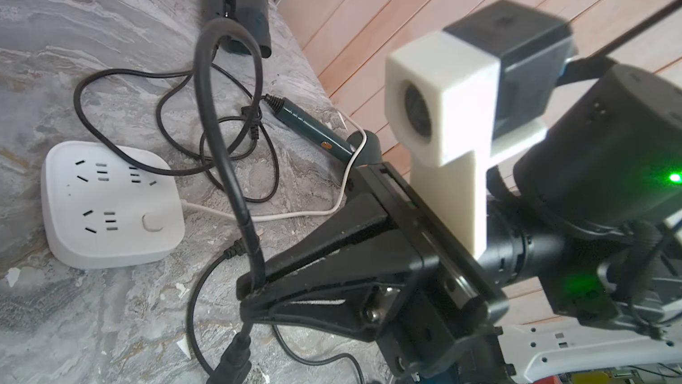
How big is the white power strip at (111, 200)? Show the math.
Real size ≈ 9.7 cm
Opposite edges: (106, 147), (118, 266)
Size in the image = √((118 - 106)² + (266 - 147)²) = 120 px
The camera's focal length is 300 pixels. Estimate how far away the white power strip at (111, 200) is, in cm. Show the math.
Depth = focal length × real size / size in the image = 300 × 9.7 / 120 = 24.2 cm
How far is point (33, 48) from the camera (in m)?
0.278
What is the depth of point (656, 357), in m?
0.319
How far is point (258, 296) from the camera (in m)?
0.135
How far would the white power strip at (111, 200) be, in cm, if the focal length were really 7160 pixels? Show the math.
Depth = focal length × real size / size in the image = 7160 × 9.7 / 120 = 578.8 cm
